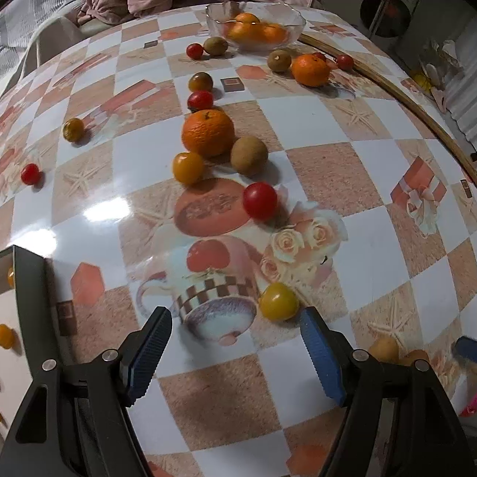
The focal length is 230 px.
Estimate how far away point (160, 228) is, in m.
0.143
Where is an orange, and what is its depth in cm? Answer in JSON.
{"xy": [311, 69], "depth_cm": 15.7}
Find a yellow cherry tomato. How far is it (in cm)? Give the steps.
Pixel: (278, 301)
Edges: (270, 320), (289, 286)
Apparent size = sqrt((289 - 270)^2 + (320 - 286)^2) = 39 px
Real size ≈ 2.2 cm
Distance = focal length * real size / apparent size = 230 * 2.2 / 39 = 13.0 cm
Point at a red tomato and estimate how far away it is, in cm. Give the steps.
Pixel: (259, 201)
Edges: (250, 184), (271, 219)
Apparent size = sqrt((271 - 250)^2 + (219 - 184)^2) = 41 px
Real size ≈ 2.5 cm
Distance = focal length * real size / apparent size = 230 * 2.5 / 41 = 14.0 cm
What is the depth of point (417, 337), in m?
0.130
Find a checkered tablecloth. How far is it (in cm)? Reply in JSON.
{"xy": [326, 172], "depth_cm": 15.7}
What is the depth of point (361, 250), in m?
0.144
